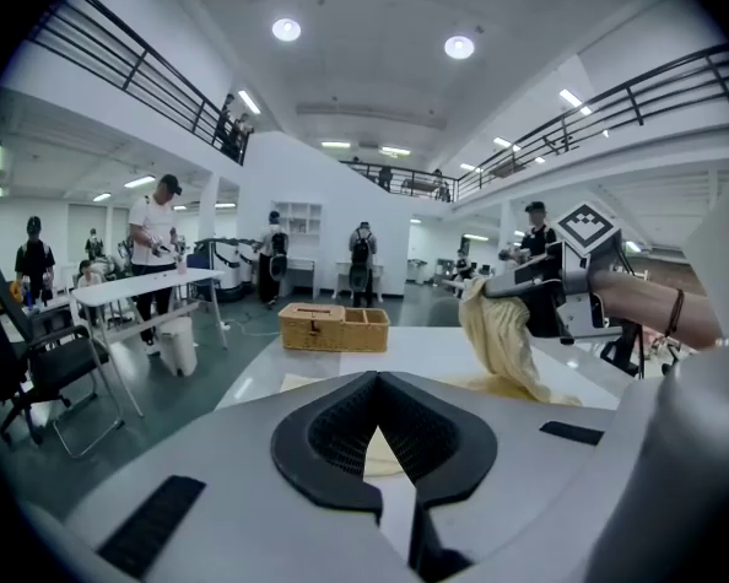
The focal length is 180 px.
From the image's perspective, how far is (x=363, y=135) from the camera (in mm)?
6152

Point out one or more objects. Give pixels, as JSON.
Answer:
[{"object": "railed balcony", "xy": [136, 68]}]

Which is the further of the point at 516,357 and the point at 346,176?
the point at 346,176

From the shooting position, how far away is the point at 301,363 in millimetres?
442

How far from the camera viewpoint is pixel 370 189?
362.6 centimetres

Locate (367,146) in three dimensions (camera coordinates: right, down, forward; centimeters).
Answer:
(7.3, -624.8, 671.1)

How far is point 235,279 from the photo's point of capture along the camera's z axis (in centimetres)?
286.2

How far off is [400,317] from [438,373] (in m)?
2.648

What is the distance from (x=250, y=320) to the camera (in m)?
2.257

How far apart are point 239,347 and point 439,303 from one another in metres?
1.851

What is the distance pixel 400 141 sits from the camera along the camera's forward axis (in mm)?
6298

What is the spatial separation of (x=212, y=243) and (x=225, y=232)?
11.222 ft

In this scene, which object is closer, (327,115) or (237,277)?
(237,277)

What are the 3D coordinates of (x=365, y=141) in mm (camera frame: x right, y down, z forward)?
(-38, -6450, 6617)

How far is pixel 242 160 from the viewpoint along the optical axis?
3.378 meters

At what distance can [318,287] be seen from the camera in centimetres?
384.2

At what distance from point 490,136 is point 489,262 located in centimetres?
459.5

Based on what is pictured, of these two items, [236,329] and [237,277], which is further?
[237,277]
